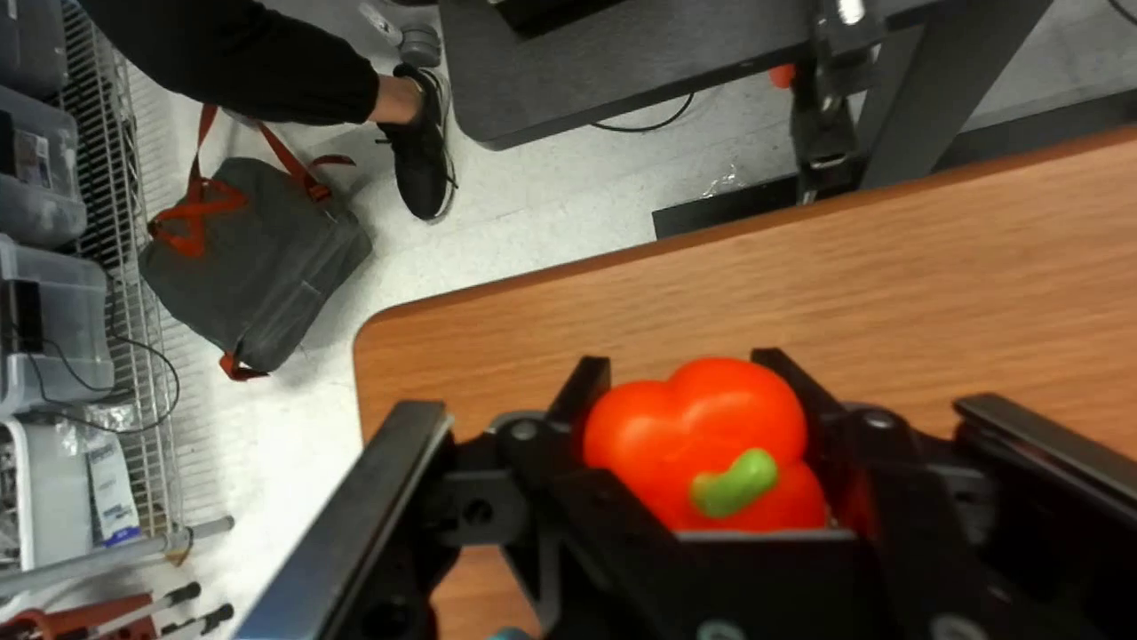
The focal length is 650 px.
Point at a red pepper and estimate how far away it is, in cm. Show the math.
Pixel: (702, 428)
Endpoints: (584, 444), (806, 444)
Size in pixels = 806 − 584 = 222 px
Real size ≈ 4.5 cm
Depth = focal length × real size / size in pixels = 650 × 4.5 / 222 = 13.2 cm
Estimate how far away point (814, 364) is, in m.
0.208
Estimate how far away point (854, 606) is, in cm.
8.4
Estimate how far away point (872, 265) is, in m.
0.205
